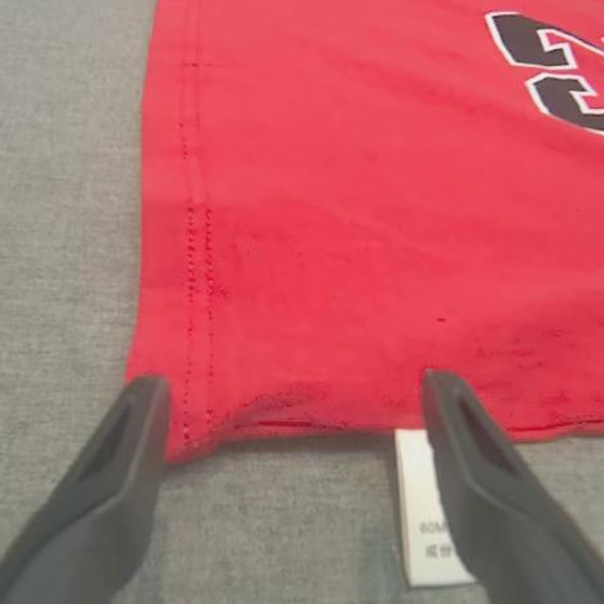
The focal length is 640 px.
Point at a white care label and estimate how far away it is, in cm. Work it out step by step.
Position in the image: (437, 571)
Opposite edges: (395, 441), (443, 586)
Span in pixels = √((443 − 395)² + (586 − 441)²) = 153 px
Real span ≈ 3.1 cm
Distance from the camera = focal length × real span / span in pixels = 640 × 3.1 / 153 = 13.0 cm
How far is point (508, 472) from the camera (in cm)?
8.3
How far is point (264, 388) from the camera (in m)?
0.14
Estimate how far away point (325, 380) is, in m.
0.15
